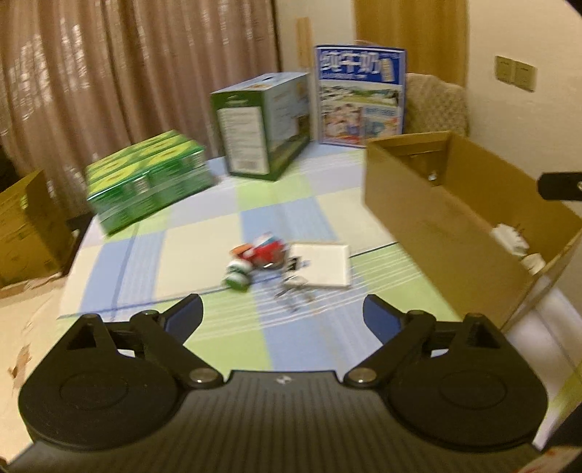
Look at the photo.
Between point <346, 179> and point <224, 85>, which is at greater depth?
point <224, 85>
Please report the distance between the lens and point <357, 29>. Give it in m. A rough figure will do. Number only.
0.58
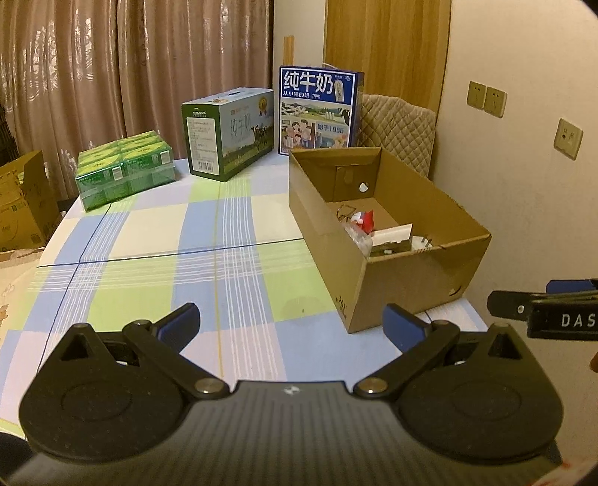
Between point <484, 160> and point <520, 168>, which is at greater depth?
point <484, 160>
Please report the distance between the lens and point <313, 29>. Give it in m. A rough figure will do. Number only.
0.74
